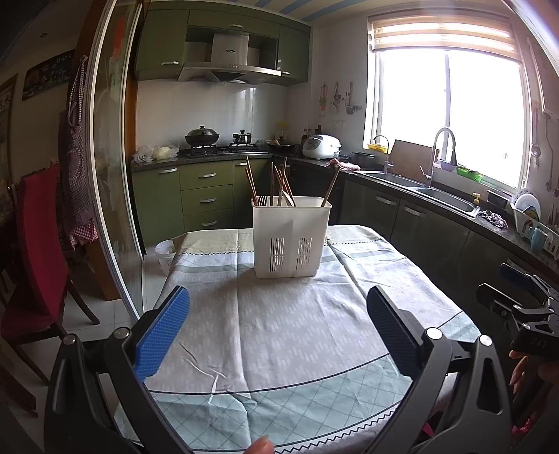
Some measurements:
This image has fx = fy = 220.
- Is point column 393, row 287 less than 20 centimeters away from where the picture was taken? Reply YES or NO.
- NO
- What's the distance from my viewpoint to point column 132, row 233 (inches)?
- 53.1 inches
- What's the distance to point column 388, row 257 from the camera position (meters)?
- 0.524 meters
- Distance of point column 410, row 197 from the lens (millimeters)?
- 904 millimeters
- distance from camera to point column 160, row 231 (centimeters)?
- 166.9 centimeters
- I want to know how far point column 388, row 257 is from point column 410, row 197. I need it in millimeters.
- 568 millimeters
